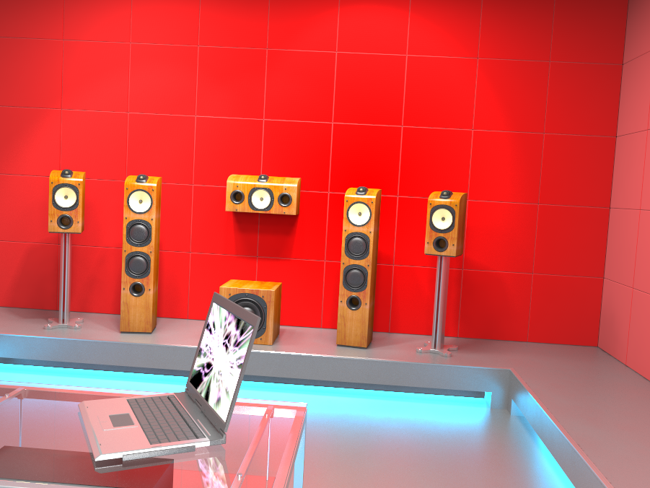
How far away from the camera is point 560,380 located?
3685 mm

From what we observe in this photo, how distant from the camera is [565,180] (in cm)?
452

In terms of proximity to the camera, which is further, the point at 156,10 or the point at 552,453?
the point at 156,10

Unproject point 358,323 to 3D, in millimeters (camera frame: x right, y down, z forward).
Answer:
(220, 513, 4158)

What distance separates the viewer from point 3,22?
15.4ft

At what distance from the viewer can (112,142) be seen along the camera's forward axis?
15.4 feet

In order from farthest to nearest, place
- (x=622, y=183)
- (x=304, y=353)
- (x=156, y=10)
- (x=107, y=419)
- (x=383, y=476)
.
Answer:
(x=156, y=10) → (x=622, y=183) → (x=304, y=353) → (x=383, y=476) → (x=107, y=419)

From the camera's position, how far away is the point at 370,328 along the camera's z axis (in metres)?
4.26

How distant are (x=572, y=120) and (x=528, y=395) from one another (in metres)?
2.09

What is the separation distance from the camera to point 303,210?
466 cm

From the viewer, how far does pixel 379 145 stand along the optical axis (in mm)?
4585

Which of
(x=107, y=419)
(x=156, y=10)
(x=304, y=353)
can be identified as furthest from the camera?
(x=156, y=10)

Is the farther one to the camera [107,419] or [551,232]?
[551,232]

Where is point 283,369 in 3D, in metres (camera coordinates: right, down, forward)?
(-0.26, 0.78, 3.95)

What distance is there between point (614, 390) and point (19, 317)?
389cm

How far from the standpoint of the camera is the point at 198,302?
476 centimetres

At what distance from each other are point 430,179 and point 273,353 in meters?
1.69

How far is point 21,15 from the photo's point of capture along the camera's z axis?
4.68 m

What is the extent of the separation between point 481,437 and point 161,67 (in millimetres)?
3308

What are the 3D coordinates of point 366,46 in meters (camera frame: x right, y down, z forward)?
(0.30, -1.40, 4.54)

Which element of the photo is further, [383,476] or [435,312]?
[435,312]

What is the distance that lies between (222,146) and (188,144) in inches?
9.9

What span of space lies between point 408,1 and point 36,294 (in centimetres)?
348
